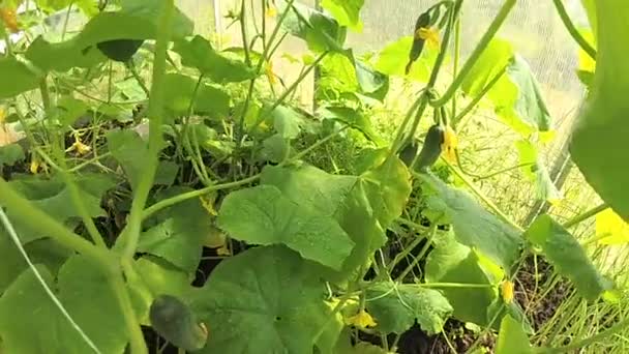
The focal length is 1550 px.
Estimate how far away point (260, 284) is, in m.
1.988
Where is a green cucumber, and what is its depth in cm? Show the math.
Position in the image: (177, 323)
Edges: (153, 301), (204, 346)
Span in the image = √((204 − 153)² + (346 − 301)²) = 68 px
Real span ≈ 7.4 cm
Distance from the camera = focal length × real span ÷ span in the image = 1550 × 7.4 ÷ 68 = 168.7 cm
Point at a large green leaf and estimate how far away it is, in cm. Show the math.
Position in the image: (349, 203)
Edges: (262, 174), (395, 217)
Span in the image = √((395 − 262)² + (217 − 174)²) = 140 px
Real span ≈ 19.0 cm
Distance from the camera = focal length × real span ÷ span in the image = 1550 × 19.0 ÷ 140 = 210.4 cm
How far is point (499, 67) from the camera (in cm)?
233.6
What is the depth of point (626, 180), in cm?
144.7
